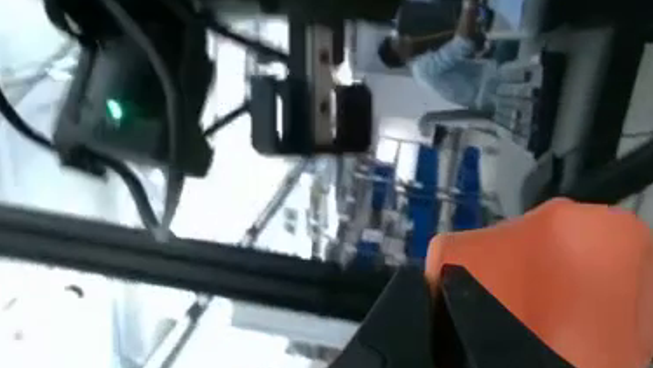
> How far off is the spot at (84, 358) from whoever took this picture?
132.3 in
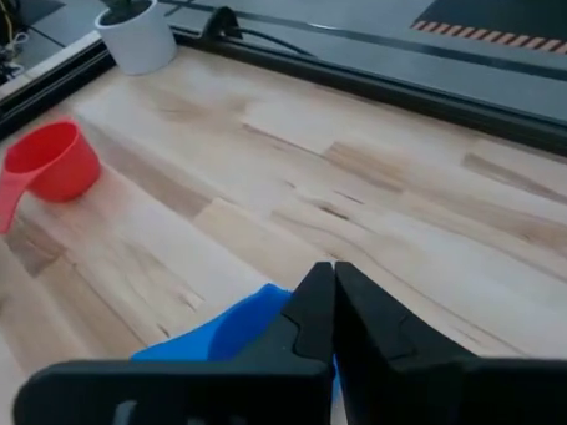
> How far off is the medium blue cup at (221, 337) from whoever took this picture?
9.7 in
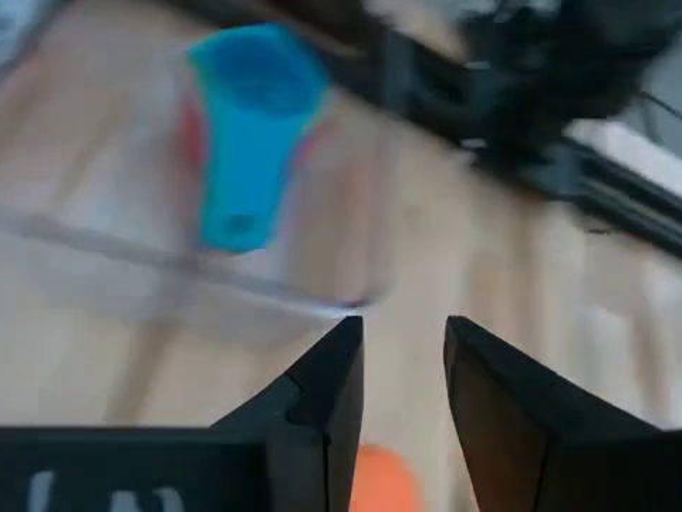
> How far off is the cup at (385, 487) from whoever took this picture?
9.0 in
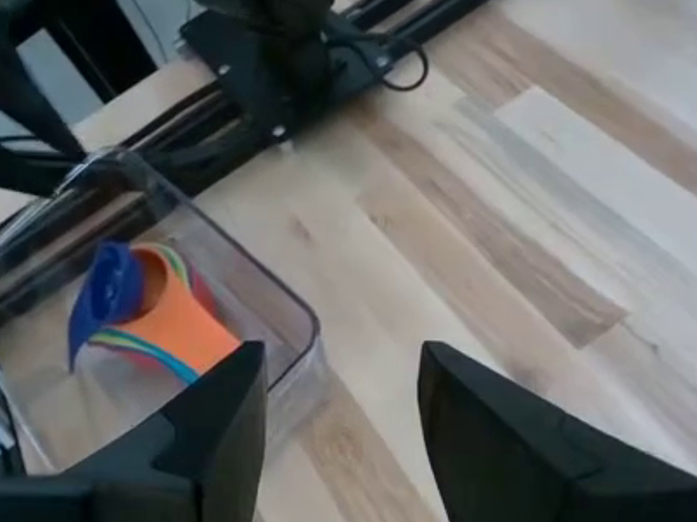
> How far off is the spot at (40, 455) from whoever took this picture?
15.3 in
